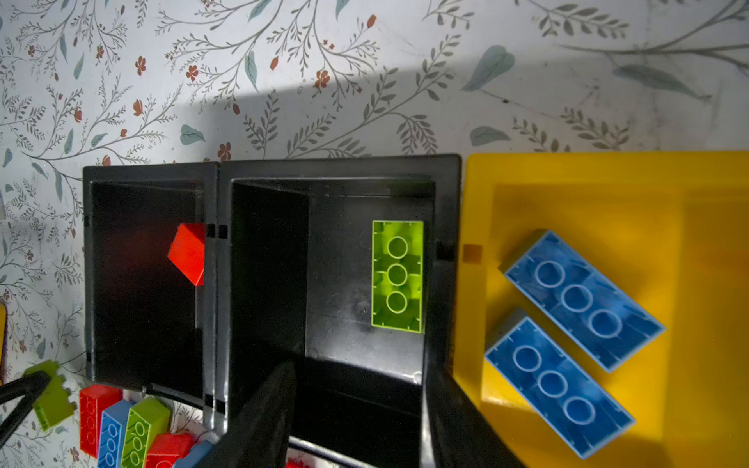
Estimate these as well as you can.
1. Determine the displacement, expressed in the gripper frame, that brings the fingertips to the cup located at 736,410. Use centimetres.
The camera can't see the cup from here.
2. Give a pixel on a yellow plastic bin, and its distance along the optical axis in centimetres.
568,170, 8.9 cm
